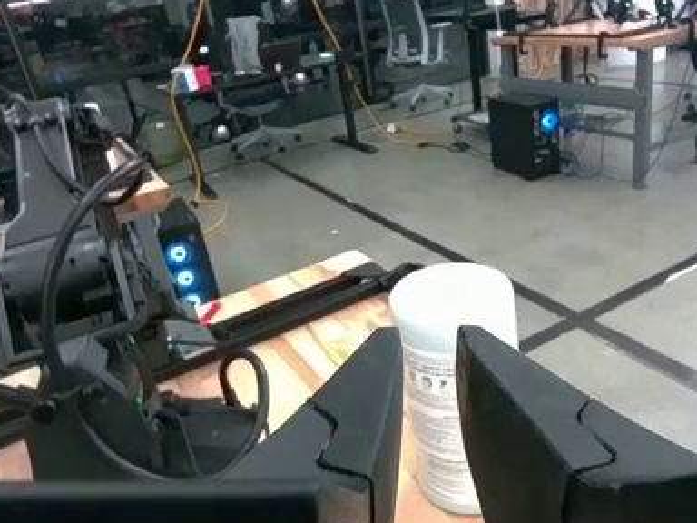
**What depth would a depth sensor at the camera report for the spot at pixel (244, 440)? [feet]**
About 1.4 feet.

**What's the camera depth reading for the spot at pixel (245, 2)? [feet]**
About 15.4 feet.

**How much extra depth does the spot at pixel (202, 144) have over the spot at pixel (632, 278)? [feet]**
About 7.9 feet.

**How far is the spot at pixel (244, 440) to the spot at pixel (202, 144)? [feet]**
About 15.5 feet.

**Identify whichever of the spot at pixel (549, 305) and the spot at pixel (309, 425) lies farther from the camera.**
The spot at pixel (549, 305).

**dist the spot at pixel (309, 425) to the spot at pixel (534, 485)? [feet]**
About 0.1 feet.

